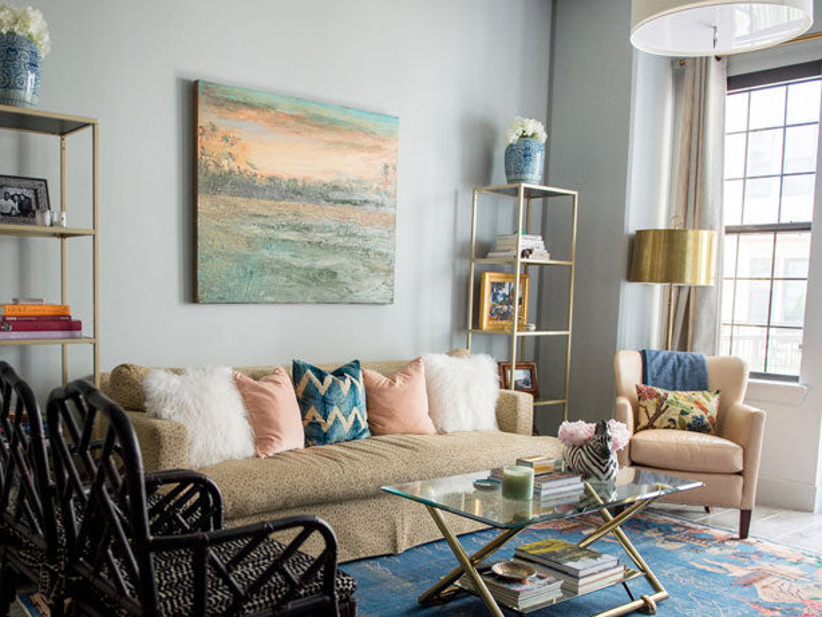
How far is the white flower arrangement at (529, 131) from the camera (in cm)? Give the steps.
Endpoints: (506, 134), (547, 134)
True size ≈ 25.4 cm
Size in pixels = 547 − 506 = 41 px
Focal length ≈ 810 px
Distance = focal length × true size / size in pixels = 810 × 25.4 / 41 = 501.8 cm
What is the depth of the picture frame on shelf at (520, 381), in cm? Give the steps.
Endpoints: (499, 381), (538, 381)
True size ≈ 25.5 cm
Size in pixels = 538 − 499 = 39 px
Distance = focal length × true size / size in pixels = 810 × 25.5 / 39 = 529.6 cm
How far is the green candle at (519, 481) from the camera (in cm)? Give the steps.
Endpoints: (517, 465), (517, 500)
True size ≈ 12.9 cm
Size in pixels = 500 − 465 = 35 px
Distance = focal length × true size / size in pixels = 810 × 12.9 / 35 = 298.5 cm
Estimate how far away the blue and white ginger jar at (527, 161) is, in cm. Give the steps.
Endpoints: (525, 137), (525, 183)
True size ≈ 28.1 cm
Size in pixels = 183 − 137 = 46 px
Distance = focal length × true size / size in pixels = 810 × 28.1 / 46 = 494.8 cm
